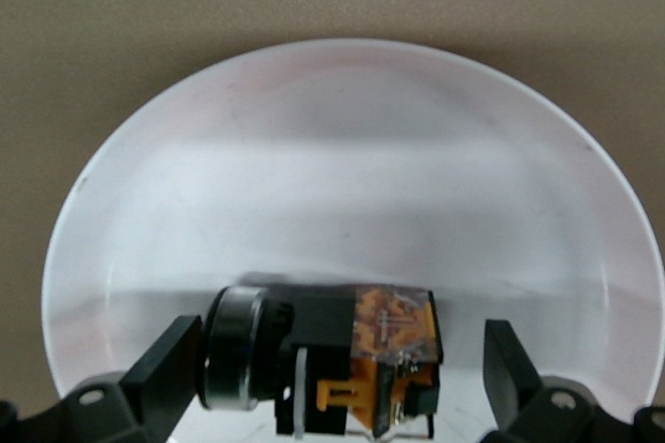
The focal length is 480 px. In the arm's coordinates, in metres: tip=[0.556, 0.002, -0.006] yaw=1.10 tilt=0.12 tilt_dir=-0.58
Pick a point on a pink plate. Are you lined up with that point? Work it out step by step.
Pink plate: at (352, 166)
Going straight down, the gripper lands at: (347, 331)
Error right in the image ≈ 0.003 m
Error up in the image ≈ 0.060 m
Image right, in the arm's axes = (cos(yaw), sin(yaw)) = (cos(1.10), sin(1.10)) = (0.454, 0.891)
Image up, in the arm's axes = (-sin(yaw), cos(yaw)) = (-0.891, 0.454)
Move = error right × image right + error up × image up = 0.003 × (0.454, 0.891) + 0.060 × (-0.891, 0.454) = (-0.052, 0.030) m
New position = tip + move = (0.556, 0.002) + (-0.052, 0.030) = (0.504, 0.032) m
Length of the move = √((-0.052)² + 0.030²) = 0.060 m
Lined up (within 0.02 m)? 0.060 ≥ 0.02, so no
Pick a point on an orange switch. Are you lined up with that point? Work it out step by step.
Orange switch: at (339, 358)
Going straight down, the gripper lands at: (347, 331)
Error right in the image ≈ 0.001 m
Error up in the image ≈ 0.016 m, after correcting for the viewing angle (in raw pixels, the point is below the landing spot)
Image right, in the arm's axes = (cos(yaw), sin(yaw)) = (cos(1.10), sin(1.10)) = (0.454, 0.891)
Image up, in the arm's axes = (-sin(yaw), cos(yaw)) = (-0.891, 0.454)
Move = error right × image right + error up × image up = 0.001 × (0.454, 0.891) + 0.016 × (-0.891, 0.454) = (-0.014, 0.008) m
New position = tip + move = (0.556, 0.002) + (-0.014, 0.008) = (0.542, 0.010) m
Length of the move = √((-0.014)² + 0.008²) = 0.016 m
Lined up (within 0.02 m)? 0.016 < 0.02, so yes
